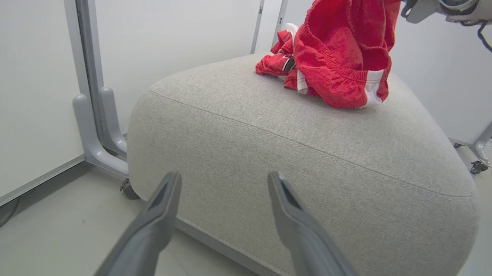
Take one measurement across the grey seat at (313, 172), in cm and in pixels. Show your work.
Actual size ≈ 51.7 cm
Edges: (131, 118), (477, 222)
Apparent size = √((477 - 131)² + (222 - 118)²) = 361 px
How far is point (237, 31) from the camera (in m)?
1.188
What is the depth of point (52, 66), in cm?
47.0
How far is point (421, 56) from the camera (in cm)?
110.2
